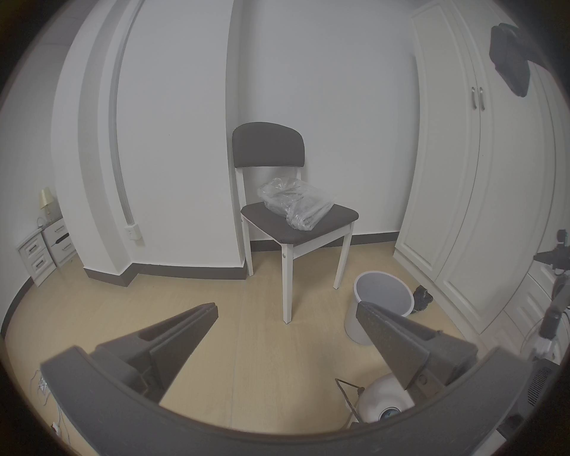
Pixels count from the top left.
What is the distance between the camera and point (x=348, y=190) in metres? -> approximately 0.973 meters
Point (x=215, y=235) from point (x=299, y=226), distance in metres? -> approximately 0.501 meters
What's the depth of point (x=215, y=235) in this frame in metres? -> approximately 0.719 meters
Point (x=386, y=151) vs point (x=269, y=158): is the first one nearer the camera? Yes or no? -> no
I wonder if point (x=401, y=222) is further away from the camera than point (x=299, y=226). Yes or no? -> yes
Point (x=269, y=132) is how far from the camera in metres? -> approximately 0.626 meters
